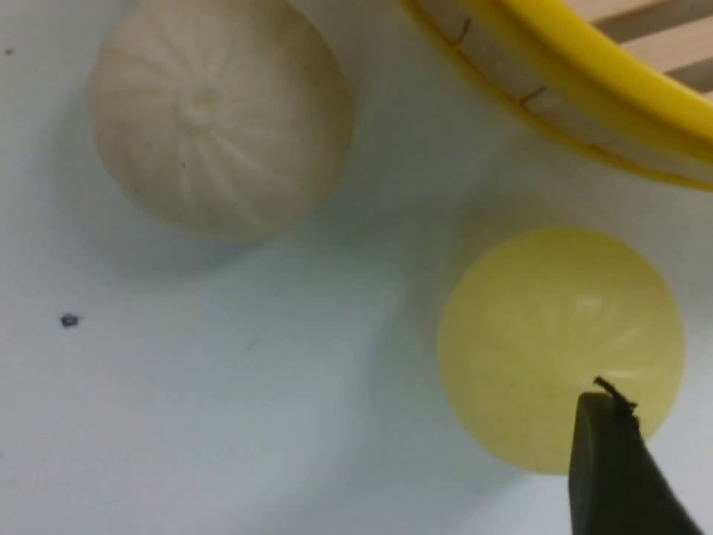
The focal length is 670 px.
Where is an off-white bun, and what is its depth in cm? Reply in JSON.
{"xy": [221, 101], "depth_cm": 12.0}
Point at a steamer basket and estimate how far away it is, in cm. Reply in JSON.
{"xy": [703, 138], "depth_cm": 10.2}
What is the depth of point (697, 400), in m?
0.174
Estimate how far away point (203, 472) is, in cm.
17.1
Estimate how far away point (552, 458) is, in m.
0.146
